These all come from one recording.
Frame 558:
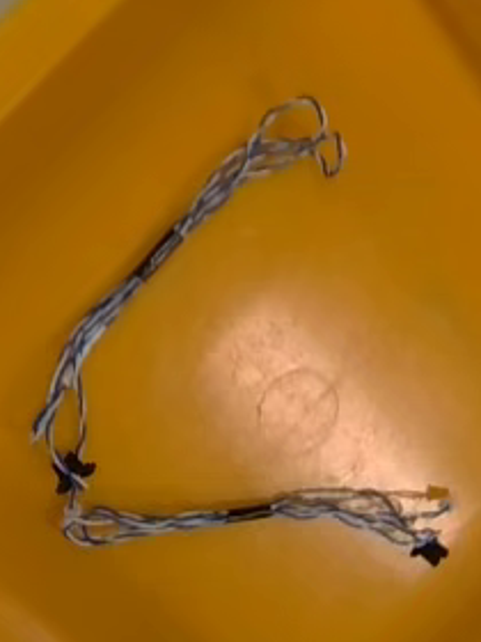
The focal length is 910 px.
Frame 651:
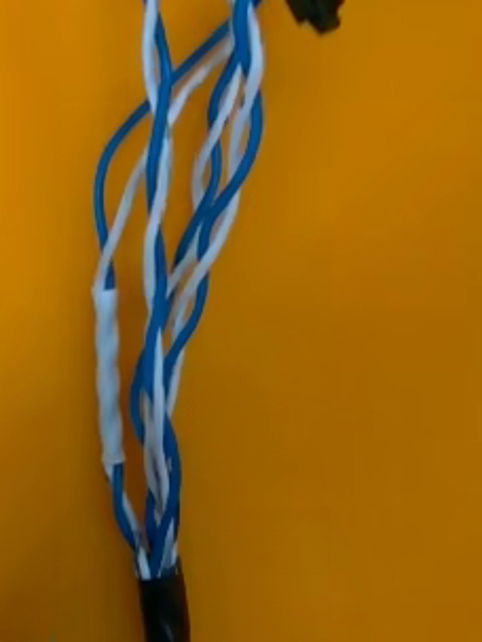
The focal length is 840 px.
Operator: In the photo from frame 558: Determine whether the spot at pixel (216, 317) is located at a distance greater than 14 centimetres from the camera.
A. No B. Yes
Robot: B. Yes
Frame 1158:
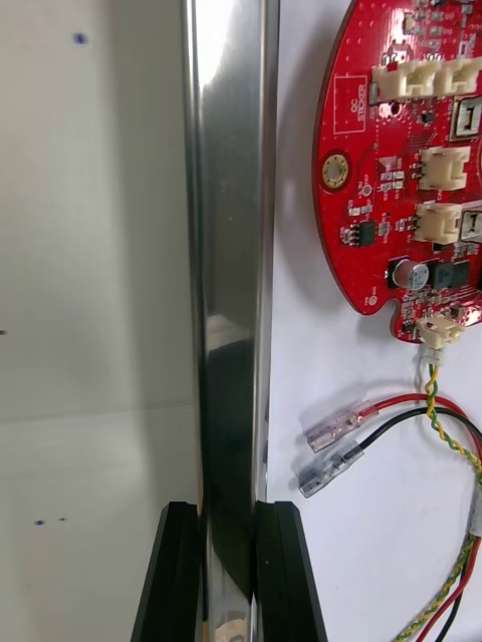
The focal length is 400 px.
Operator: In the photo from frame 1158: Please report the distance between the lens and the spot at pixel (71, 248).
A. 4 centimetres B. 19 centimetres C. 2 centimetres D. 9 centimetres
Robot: D. 9 centimetres
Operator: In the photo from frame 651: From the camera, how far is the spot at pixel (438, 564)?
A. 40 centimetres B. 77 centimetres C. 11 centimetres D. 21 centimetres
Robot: C. 11 centimetres
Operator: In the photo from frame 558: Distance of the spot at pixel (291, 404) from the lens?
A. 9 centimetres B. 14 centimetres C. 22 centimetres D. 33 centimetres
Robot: D. 33 centimetres
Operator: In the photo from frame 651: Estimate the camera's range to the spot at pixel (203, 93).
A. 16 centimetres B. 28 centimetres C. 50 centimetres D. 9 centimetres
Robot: D. 9 centimetres
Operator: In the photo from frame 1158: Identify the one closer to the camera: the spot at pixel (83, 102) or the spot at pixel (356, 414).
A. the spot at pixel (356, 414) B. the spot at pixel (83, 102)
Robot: B. the spot at pixel (83, 102)
